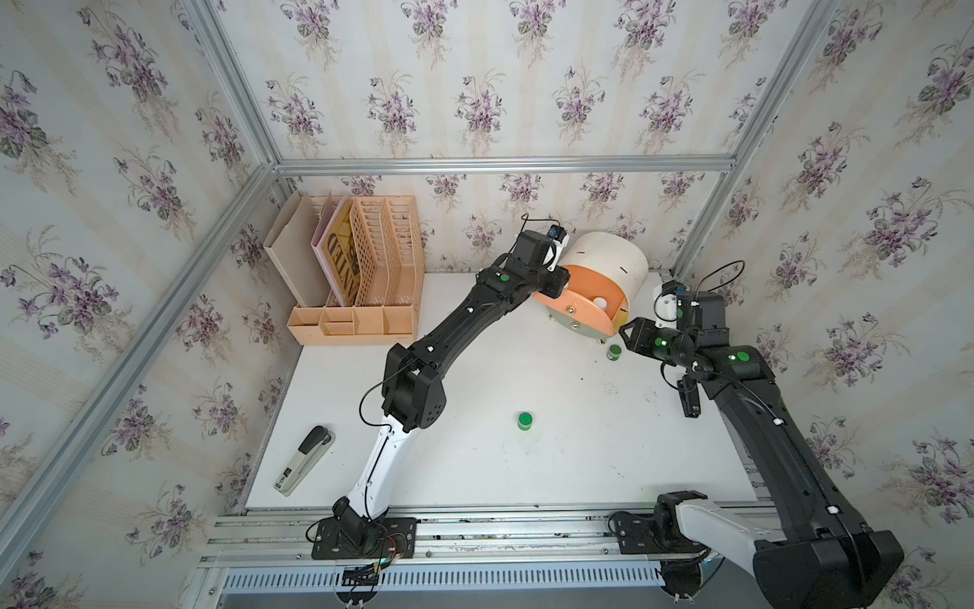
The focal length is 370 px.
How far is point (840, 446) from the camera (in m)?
0.721
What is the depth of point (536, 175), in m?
1.033
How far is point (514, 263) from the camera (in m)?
0.701
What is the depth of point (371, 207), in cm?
108.9
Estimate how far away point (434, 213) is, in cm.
110.6
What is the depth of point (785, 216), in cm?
85.0
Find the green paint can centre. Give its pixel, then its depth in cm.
(525, 418), 88.1 cm
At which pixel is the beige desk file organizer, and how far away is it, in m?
(375, 264), 1.217 m
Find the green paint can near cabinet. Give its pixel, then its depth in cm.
(613, 354), 100.2 cm
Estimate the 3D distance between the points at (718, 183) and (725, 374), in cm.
75.0
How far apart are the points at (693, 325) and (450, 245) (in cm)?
79.1
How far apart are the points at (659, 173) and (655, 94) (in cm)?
21.5
